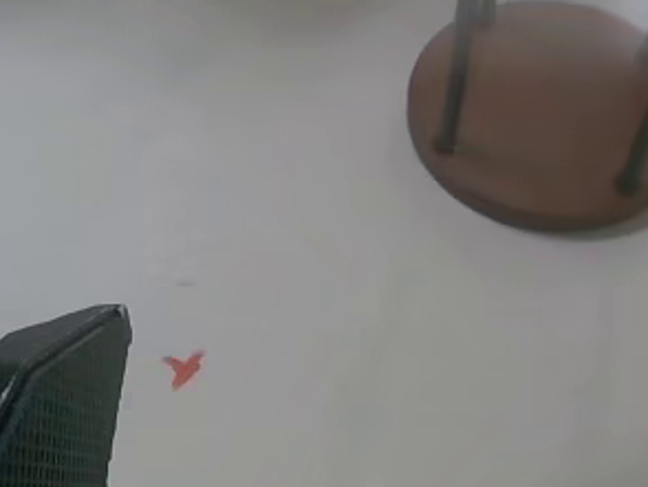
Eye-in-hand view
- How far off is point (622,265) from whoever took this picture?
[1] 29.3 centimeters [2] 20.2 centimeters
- [1] 29.3 centimeters
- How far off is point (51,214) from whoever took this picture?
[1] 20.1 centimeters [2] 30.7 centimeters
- [2] 30.7 centimeters
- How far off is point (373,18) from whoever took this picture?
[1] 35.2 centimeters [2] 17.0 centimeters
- [1] 35.2 centimeters
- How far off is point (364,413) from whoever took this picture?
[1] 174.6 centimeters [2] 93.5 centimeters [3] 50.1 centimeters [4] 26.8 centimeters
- [4] 26.8 centimeters
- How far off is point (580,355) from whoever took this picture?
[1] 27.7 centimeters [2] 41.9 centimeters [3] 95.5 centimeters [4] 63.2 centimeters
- [1] 27.7 centimeters
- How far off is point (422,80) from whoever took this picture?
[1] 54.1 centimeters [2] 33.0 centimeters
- [2] 33.0 centimeters
